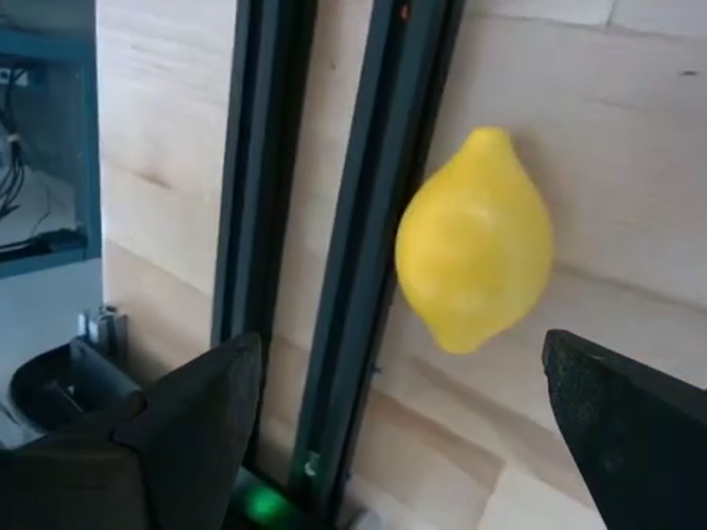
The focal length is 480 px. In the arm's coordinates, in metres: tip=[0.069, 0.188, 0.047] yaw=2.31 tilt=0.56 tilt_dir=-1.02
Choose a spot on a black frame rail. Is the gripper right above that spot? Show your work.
Black frame rail: pixel (371, 221)
Where the gripper would land: (443, 310)
Gap right in the picture ~ -0.034 m
Gap up in the picture ~ 0.021 m
Picture right, in the arm's axes = (cos(yaw), sin(yaw)) = (cos(2.31), sin(2.31)) = (-0.674, 0.739)
Picture up, in the arm's axes = (-sin(yaw), cos(yaw)) = (-0.739, -0.674)
Move = gap right * picture right + gap up * picture up = -0.034 * (-0.674, 0.739) + 0.021 * (-0.739, -0.674) = (0.007, -0.039) m
New position = tip + move = (0.069, 0.188) + (0.007, -0.039) = (0.076, 0.149) m
Distance to move = sqrt(0.007**2 + (-0.039)**2) = 0.040 m
Lined up (within 0.02 m)? 0.040 >= 0.02, so no
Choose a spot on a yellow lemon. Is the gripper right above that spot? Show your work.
Yellow lemon: pixel (475, 240)
Where the gripper would land: (443, 310)
Gap right in the picture ~ 0.007 m
Gap up in the picture ~ 0.021 m
Picture right, in the arm's axes = (cos(yaw), sin(yaw)) = (cos(2.31), sin(2.31)) = (-0.674, 0.739)
Picture up, in the arm's axes = (-sin(yaw), cos(yaw)) = (-0.739, -0.674)
Move = gap right * picture right + gap up * picture up = 0.007 * (-0.674, 0.739) + 0.021 * (-0.739, -0.674) = (-0.020, -0.009) m
New position = tip + move = (0.069, 0.188) + (-0.020, -0.009) = (0.049, 0.179) m
Distance to move = sqrt((-0.020)**2 + (-0.009)**2) = 0.022 m
Lined up (within 0.02 m)? 0.022 >= 0.02, so no
